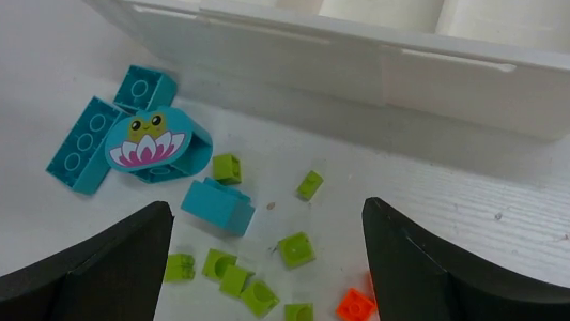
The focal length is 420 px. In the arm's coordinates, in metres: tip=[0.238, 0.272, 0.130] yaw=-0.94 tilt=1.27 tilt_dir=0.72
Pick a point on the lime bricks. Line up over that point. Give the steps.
Lime bricks: pixel (258, 295)
Going straight down, the gripper lands at: (326, 252)
Gap right in the image ≈ -0.037 m
Gap up in the image ≈ -0.024 m
Image right, in the arm's axes = (cos(yaw), sin(yaw)) = (cos(-0.94), sin(-0.94)) = (0.590, -0.808)
Image up, in the arm's axes = (-sin(yaw), cos(yaw)) = (0.808, 0.590)
Move = gap right × image right + gap up × image up = -0.037 × (0.590, -0.808) + (-0.024) × (0.808, 0.590) = (-0.041, 0.016) m
Goal = tip + move = (0.238, 0.272) + (-0.041, 0.016) = (0.197, 0.288) m
Length of the move = √((-0.041)² + 0.016²) = 0.044 m
Lined up already (within 0.02 m)? 0.044 ≥ 0.02, so no
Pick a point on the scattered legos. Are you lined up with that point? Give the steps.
Scattered legos: pixel (296, 249)
Going straight down, the gripper lands at: (326, 252)
Gap right in the image ≈ -0.015 m
Gap up in the image ≈ 0.001 m
Image right, in the arm's axes = (cos(yaw), sin(yaw)) = (cos(-0.94), sin(-0.94)) = (0.590, -0.808)
Image up, in the arm's axes = (-sin(yaw), cos(yaw)) = (0.808, 0.590)
Move = gap right × image right + gap up × image up = -0.015 × (0.590, -0.808) + 0.001 × (0.808, 0.590) = (-0.008, 0.013) m
Goal = tip + move = (0.238, 0.272) + (-0.008, 0.013) = (0.230, 0.285) m
Length of the move = √((-0.008)² + 0.013²) = 0.015 m
Lined up (within 0.02 m)? 0.015 < 0.02, so yes
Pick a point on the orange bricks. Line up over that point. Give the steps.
Orange bricks: pixel (356, 306)
Going straight down, the gripper lands at: (326, 252)
Gap right in the image ≈ 0.017 m
Gap up in the image ≈ -0.030 m
Image right, in the arm's axes = (cos(yaw), sin(yaw)) = (cos(-0.94), sin(-0.94)) = (0.590, -0.808)
Image up, in the arm's axes = (-sin(yaw), cos(yaw)) = (0.808, 0.590)
Move = gap right × image right + gap up × image up = 0.017 × (0.590, -0.808) + (-0.030) × (0.808, 0.590) = (-0.014, -0.031) m
Goal = tip + move = (0.238, 0.272) + (-0.014, -0.031) = (0.224, 0.241) m
Length of the move = √((-0.014)² + (-0.031)²) = 0.034 m
Lined up already (within 0.02 m)? 0.034 ≥ 0.02, so no
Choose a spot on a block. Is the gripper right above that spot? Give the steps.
Block: pixel (217, 204)
Going straight down, the gripper lands at: (326, 252)
Gap right in the image ≈ -0.055 m
Gap up in the image ≈ 0.025 m
Image right, in the arm's axes = (cos(yaw), sin(yaw)) = (cos(-0.94), sin(-0.94)) = (0.590, -0.808)
Image up, in the arm's axes = (-sin(yaw), cos(yaw)) = (0.808, 0.590)
Move = gap right × image right + gap up × image up = -0.055 × (0.590, -0.808) + 0.025 × (0.808, 0.590) = (-0.012, 0.059) m
Goal = tip + move = (0.238, 0.272) + (-0.012, 0.059) = (0.226, 0.331) m
Length of the move = √((-0.012)² + 0.059²) = 0.060 m
Lined up (within 0.02 m)? 0.060 ≥ 0.02, so no
